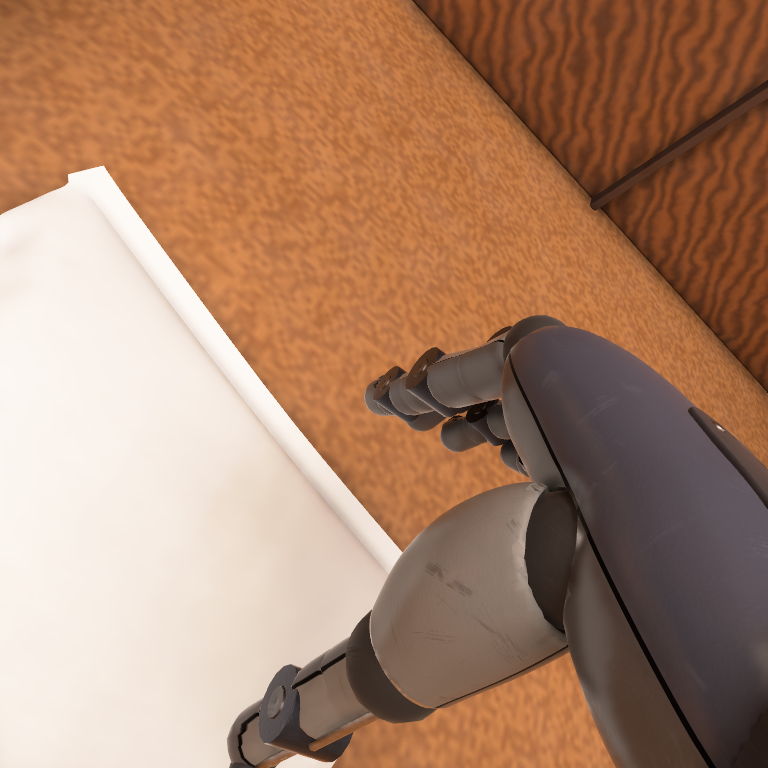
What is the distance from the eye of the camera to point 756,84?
566mm

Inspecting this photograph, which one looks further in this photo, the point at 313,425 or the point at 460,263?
the point at 460,263

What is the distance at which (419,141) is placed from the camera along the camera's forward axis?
0.53 metres

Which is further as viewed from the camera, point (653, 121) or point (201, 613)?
point (653, 121)

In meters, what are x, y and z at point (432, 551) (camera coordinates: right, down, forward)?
(0.008, 0.029, 0.104)

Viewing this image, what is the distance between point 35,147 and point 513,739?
0.43 metres

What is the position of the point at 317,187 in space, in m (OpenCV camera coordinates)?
(-0.047, -0.140, 0.435)

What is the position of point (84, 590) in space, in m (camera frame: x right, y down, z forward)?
(-0.108, 0.075, 0.220)

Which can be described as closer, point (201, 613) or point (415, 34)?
point (201, 613)

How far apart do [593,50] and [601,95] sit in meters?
0.04

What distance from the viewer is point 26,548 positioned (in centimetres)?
21.4

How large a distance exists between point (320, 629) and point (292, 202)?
0.28m

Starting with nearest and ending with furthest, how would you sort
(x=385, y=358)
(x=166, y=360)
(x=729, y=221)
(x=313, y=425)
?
(x=166, y=360)
(x=313, y=425)
(x=385, y=358)
(x=729, y=221)

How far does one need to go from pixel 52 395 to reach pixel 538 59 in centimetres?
57.6

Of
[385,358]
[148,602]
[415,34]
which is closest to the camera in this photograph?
[148,602]

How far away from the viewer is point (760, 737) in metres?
0.06

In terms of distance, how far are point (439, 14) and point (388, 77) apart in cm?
13.4

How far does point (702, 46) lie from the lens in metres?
0.56

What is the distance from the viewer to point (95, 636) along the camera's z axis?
219 millimetres

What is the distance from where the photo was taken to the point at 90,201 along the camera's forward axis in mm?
301

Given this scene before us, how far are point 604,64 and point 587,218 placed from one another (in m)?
0.15

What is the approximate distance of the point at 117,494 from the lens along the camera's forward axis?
0.23 metres

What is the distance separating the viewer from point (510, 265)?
1.809ft
